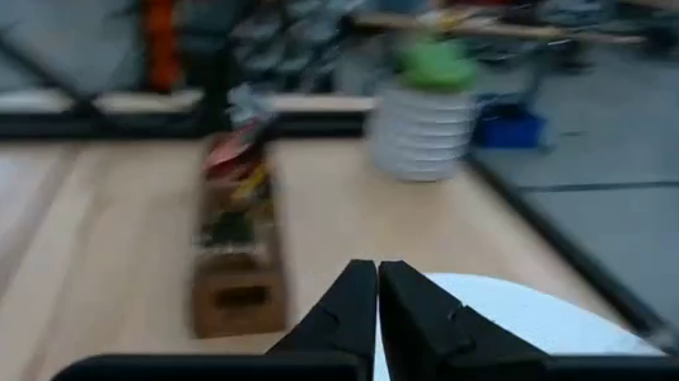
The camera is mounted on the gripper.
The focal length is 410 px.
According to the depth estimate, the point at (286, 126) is 613 mm from the camera.
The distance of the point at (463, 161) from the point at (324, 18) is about 1664 mm.
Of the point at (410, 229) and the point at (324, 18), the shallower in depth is the point at (410, 229).
